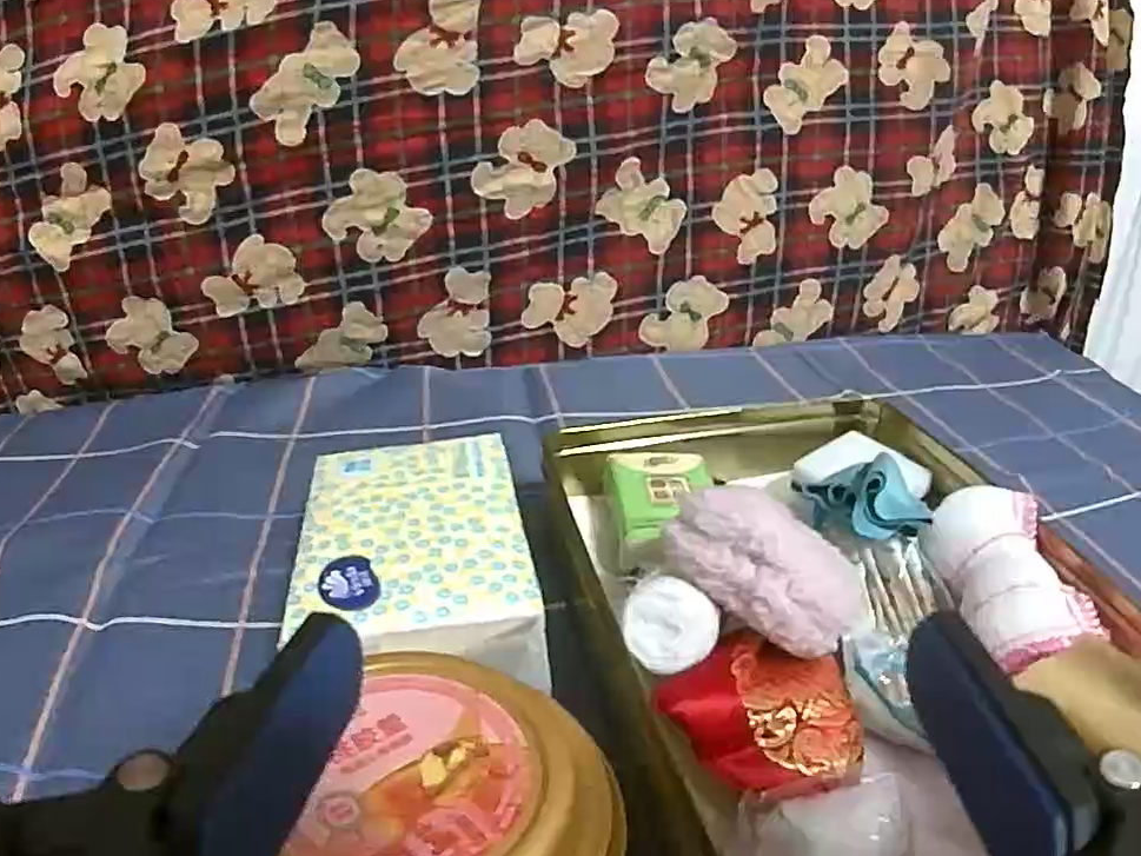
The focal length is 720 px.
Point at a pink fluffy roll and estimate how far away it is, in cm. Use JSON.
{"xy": [758, 565], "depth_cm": 21.6}
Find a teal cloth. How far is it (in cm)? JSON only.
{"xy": [870, 501], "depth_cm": 27.7}
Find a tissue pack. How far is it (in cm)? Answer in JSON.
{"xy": [417, 548], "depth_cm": 25.4}
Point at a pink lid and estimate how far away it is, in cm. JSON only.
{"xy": [429, 818], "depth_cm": 15.5}
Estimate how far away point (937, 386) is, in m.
0.55
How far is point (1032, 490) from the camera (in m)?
0.41
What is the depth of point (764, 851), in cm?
17.1
